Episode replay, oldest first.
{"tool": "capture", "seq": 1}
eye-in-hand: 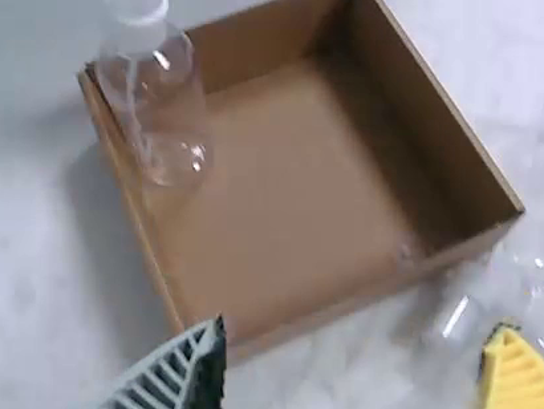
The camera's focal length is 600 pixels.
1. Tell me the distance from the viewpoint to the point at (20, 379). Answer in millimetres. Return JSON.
{"value_mm": 280}
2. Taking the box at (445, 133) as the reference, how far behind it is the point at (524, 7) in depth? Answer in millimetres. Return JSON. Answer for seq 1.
{"value_mm": 55}
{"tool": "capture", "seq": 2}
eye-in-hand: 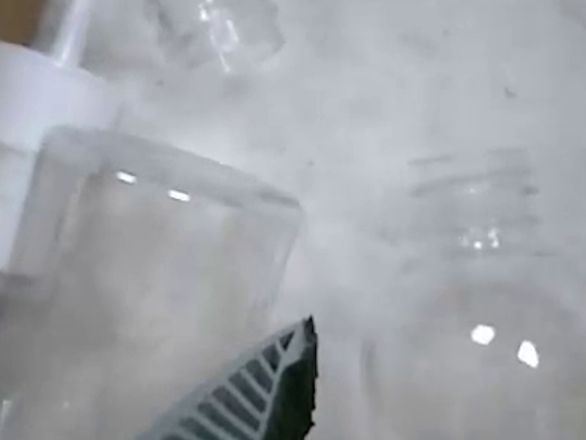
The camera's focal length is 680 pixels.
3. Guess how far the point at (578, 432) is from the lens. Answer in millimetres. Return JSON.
{"value_mm": 119}
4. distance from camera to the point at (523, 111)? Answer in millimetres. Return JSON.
{"value_mm": 126}
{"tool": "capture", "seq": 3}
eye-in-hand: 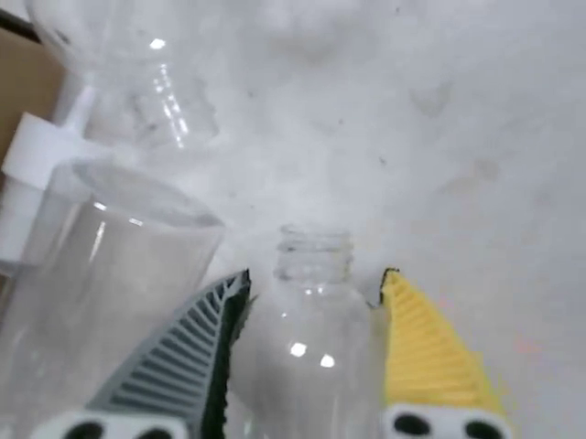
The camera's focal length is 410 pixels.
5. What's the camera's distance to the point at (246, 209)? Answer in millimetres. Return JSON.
{"value_mm": 129}
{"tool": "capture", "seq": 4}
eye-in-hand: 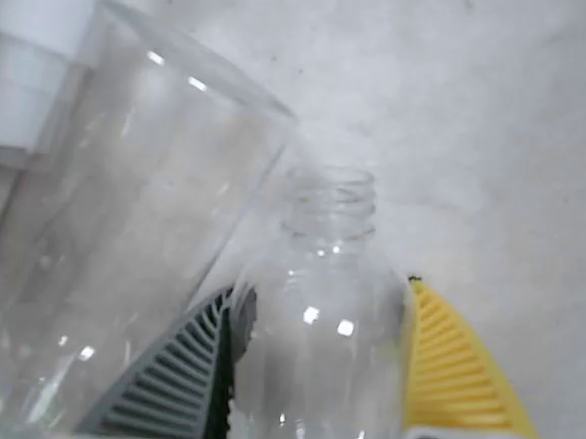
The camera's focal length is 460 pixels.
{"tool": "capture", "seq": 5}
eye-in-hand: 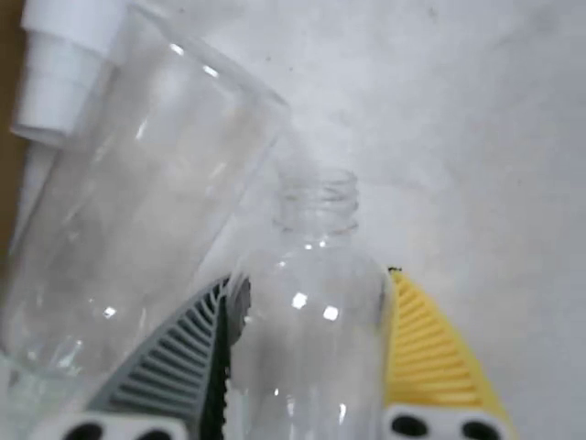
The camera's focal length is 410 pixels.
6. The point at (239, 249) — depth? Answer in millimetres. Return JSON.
{"value_mm": 134}
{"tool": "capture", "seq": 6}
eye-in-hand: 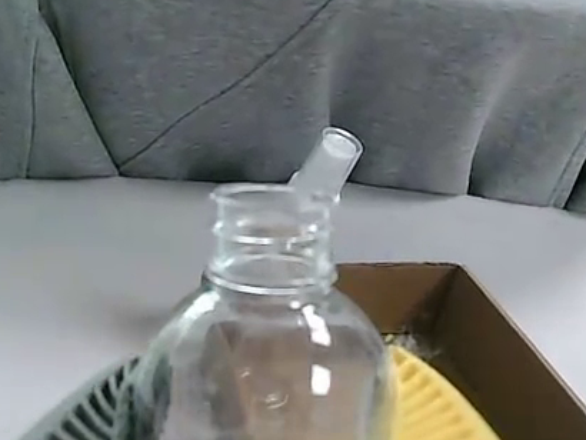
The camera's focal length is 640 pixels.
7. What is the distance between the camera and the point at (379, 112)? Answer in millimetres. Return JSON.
{"value_mm": 506}
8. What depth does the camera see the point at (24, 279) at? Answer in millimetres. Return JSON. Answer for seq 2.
{"value_mm": 153}
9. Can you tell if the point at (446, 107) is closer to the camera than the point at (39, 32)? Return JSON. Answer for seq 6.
{"value": false}
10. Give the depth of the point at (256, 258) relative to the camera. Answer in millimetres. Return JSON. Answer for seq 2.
{"value_mm": 141}
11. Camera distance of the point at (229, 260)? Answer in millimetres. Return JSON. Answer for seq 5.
{"value_mm": 136}
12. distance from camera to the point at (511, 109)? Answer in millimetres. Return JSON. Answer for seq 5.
{"value_mm": 115}
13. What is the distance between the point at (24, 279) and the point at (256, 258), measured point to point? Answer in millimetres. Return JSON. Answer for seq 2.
{"value_mm": 51}
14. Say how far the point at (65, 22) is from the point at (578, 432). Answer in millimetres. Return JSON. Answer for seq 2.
{"value_mm": 130}
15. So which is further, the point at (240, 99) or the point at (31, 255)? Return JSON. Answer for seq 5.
{"value": "point at (31, 255)"}
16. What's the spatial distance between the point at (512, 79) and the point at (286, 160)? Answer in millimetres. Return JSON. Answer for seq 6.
{"value_mm": 178}
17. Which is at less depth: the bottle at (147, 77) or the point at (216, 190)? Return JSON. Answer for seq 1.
{"value": "bottle at (147, 77)"}
